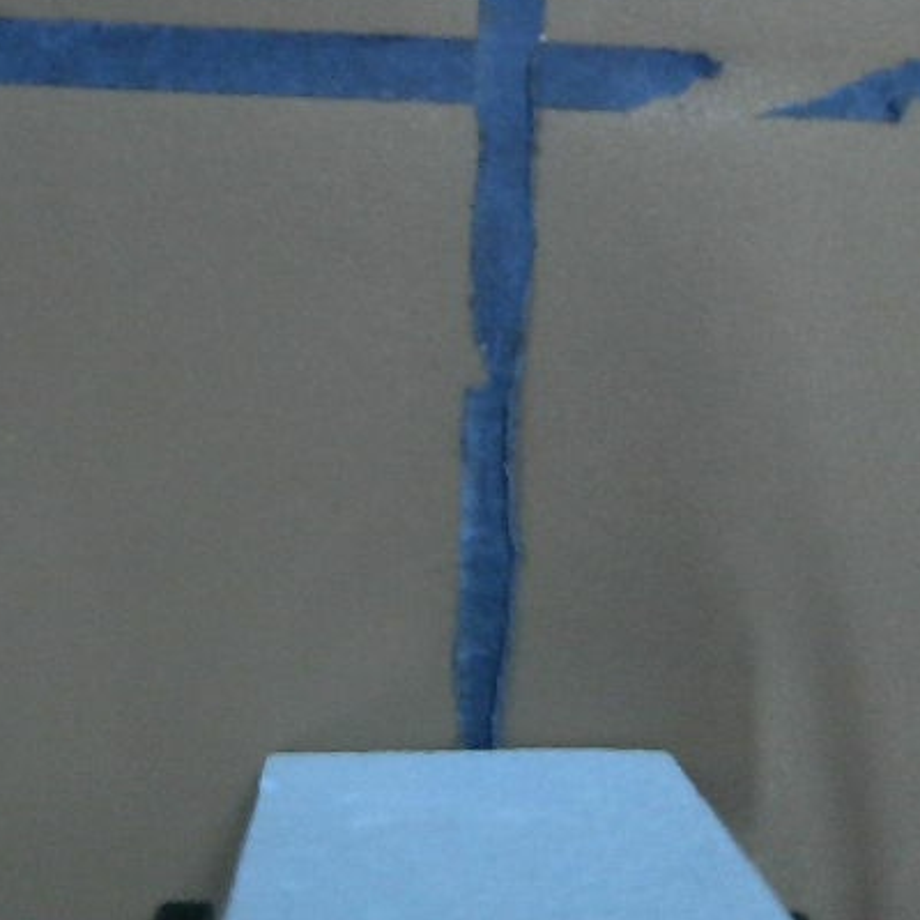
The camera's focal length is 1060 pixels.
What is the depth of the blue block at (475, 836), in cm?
12.9
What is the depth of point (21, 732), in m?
0.158
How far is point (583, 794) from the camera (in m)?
0.141
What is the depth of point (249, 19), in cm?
16.0
